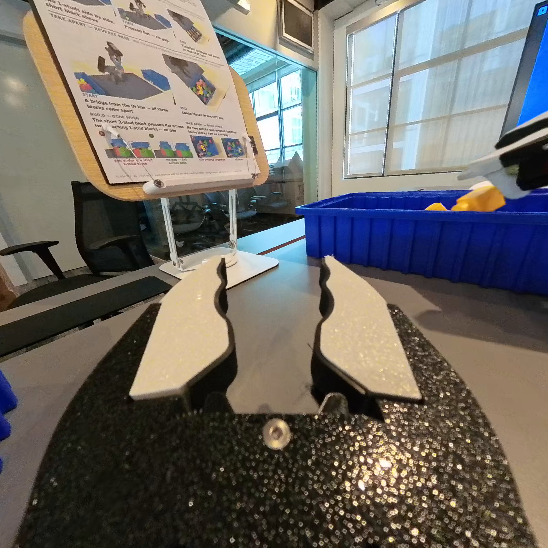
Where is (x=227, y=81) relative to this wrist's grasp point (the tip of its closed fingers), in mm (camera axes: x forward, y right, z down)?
(305, -90, -366)

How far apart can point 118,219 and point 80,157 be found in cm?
124.5

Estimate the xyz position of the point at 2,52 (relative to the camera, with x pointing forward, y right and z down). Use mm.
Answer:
(2269, -2678, -2188)

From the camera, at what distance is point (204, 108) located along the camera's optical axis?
41.0 cm

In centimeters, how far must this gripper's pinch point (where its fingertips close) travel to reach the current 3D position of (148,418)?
10.3

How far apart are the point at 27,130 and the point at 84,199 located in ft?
7.213

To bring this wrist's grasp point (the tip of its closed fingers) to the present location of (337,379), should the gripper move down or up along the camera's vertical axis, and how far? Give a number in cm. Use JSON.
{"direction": "down", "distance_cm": 4.0}

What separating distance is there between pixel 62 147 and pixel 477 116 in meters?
5.144

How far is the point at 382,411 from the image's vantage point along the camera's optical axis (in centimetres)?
5.8

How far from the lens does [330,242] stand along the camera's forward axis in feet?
1.454

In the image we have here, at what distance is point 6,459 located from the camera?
15.7 cm

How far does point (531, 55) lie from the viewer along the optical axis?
170.8cm

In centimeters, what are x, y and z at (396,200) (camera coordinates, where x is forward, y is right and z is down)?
(55.8, 29.8, -17.9)

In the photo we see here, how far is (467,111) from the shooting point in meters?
2.986

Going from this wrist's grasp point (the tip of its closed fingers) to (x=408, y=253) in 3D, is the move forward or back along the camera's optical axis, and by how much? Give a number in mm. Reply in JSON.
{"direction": "forward", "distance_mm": 213}

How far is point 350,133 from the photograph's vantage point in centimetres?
400.6

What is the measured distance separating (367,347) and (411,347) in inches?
0.56

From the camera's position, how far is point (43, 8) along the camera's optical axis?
0.274 m

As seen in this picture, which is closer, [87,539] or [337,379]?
[87,539]

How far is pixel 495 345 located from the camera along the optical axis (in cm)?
21.6

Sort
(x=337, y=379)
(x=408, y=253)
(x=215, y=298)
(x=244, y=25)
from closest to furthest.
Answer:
(x=337, y=379) → (x=215, y=298) → (x=408, y=253) → (x=244, y=25)

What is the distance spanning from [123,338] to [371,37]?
5053mm

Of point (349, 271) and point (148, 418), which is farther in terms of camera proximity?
point (349, 271)

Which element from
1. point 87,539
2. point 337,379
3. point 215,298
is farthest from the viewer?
point 215,298

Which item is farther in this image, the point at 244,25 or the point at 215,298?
the point at 244,25

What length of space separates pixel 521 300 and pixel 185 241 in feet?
10.317

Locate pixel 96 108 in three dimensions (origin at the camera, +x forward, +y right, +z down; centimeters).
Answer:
(30.3, -23.4, -21.8)
